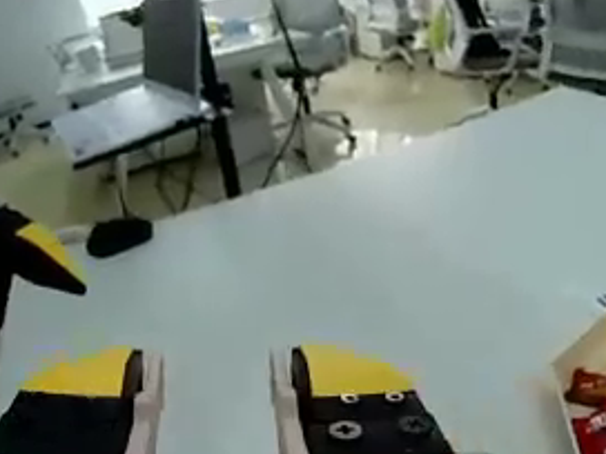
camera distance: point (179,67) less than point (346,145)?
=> Yes
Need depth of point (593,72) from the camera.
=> 1.74 m
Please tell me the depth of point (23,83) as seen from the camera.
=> 3.69 m
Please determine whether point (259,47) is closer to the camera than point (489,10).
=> Yes
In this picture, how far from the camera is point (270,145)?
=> 2.65 m
